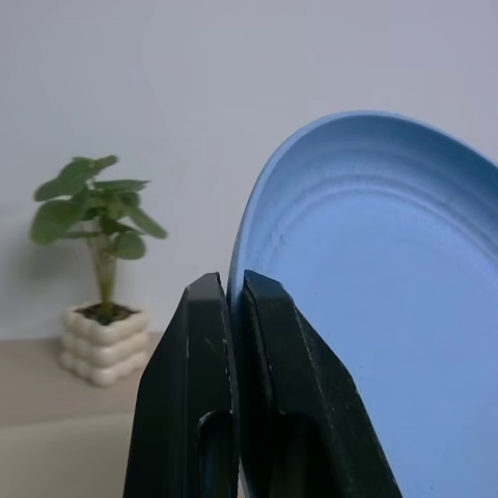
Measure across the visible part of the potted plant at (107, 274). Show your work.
Physical size ≈ 27.2 cm
Edges: (80, 157), (131, 371)
Apparent size = √((131 − 80)² + (371 − 157)²) = 220 px
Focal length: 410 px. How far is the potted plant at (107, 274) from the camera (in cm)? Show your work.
Distance from the camera = focal length × physical size / apparent size = 410 × 27.2 / 220 = 50.7 cm
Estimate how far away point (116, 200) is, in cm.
48.6
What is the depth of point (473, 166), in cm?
17.8
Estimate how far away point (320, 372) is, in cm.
6.6
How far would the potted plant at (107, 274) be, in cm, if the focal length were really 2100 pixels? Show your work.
Distance from the camera = focal length × physical size / apparent size = 2100 × 27.2 / 220 = 259.6 cm
